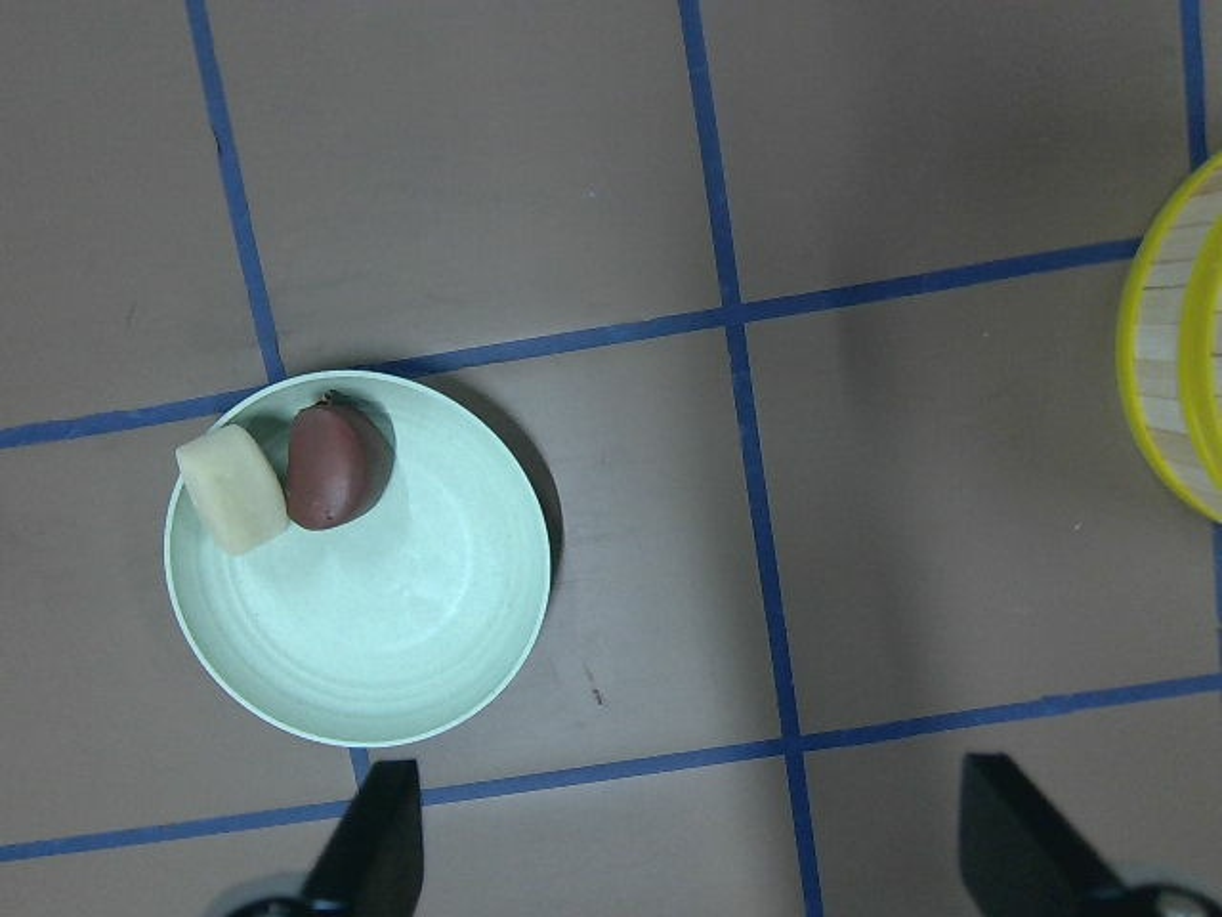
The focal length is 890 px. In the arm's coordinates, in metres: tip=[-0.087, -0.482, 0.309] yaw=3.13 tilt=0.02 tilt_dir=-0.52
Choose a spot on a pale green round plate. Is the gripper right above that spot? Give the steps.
Pale green round plate: at (371, 631)
Where the gripper would land: (654, 507)
Error right in the image: about -0.157 m
Error up in the image: about -0.067 m
Image right, in the arm's axes = (cos(yaw), sin(yaw)) = (cos(3.13), sin(3.13)) = (-1.000, 0.012)
Image up, in the arm's axes = (-sin(yaw), cos(yaw)) = (-0.012, -1.000)
Move = error right * image right + error up * image up = -0.157 * (-1.000, 0.012) + (-0.067) * (-0.012, -1.000) = (0.158, 0.065) m
New position = tip + move = (-0.087, -0.482) + (0.158, 0.065) = (0.071, -0.417) m
Length of the move = sqrt(0.158^2 + 0.065^2) = 0.171 m
Lined up (within 0.02 m)? 0.171 >= 0.02, so no
